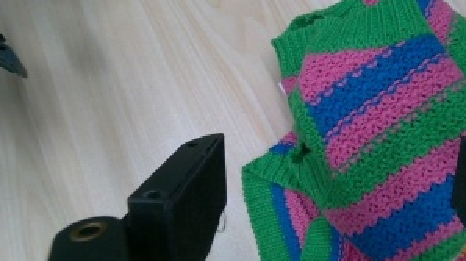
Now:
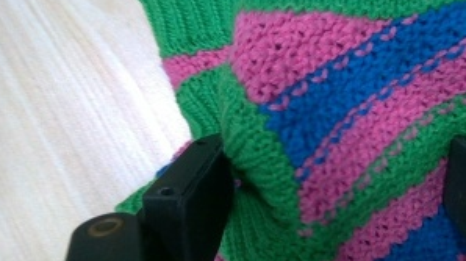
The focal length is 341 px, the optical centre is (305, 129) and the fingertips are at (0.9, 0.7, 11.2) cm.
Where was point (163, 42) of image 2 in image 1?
[284, 69]
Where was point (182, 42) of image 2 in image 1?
[293, 69]
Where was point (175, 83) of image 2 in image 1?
[287, 94]
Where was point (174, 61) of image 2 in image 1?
[288, 80]
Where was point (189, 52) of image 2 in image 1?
[296, 74]
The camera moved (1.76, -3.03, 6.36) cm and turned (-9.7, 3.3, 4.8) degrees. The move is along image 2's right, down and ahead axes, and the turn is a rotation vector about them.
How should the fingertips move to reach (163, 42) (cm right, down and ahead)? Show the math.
Same point in image 1: (284, 69)
Lens distortion: small
With the camera's turn undone = (284, 69) rotated by (9.7, -3.3, -4.8) degrees = (255, 10)
Disparity in x = 255 - 163 = 92 px
Pixels from centre = 255 - 305 = -50 px
Depth = (focal length × move right - pixels from centre × move ahead) / disparity = (341 × 1.76 - (-50) × 6.36) / 92 = (600.16 - (-318)) / 92 = 918.16 / 92 = 10.0 cm
Right of the camera = (x - centre x) × depth / focal length = (163 - 305) × 10.0 / 341 = -4.2 cm
Down from the camera = (y - centre y) × depth / focal length = (42 - 129) × 10.0 / 341 = -2.6 cm
From the fingertips = (right, down, depth) - fingertips = (-4.2, -2.6, 10.0) - (0.9, 0.7, 11.2) = (-5.1, -3.3, -1.2) cm
Between the fingers? no
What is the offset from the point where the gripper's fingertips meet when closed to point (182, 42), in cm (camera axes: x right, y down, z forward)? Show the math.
Same point in image 1: (293, 69)
Lens distortion: small
With the camera's turn undone = (293, 69) rotated by (9.7, -3.3, -4.8) degrees = (265, 9)
Disparity in x = 265 - 182 = 83 px
Pixels from centre = 265 - 305 = -40 px
Depth = (focal length × move right - pixels from centre × move ahead) / disparity = (341 × 1.76 - (-40) × 6.36) / 83 = (600.16 - (-254.4)) / 83 = 854.56 / 83 = 10.3 cm
Right of the camera = (x - centre x) × depth / focal length = (182 - 305) × 10.3 / 341 = -3.7 cm
Down from the camera = (y - centre y) × depth / focal length = (42 - 129) × 10.3 / 341 = -2.6 cm
From the fingertips = (right, down, depth) - fingertips = (-3.7, -2.6, 10.3) - (0.9, 0.7, 11.2) = (-4.6, -3.3, -0.9) cm
Between the fingers? no
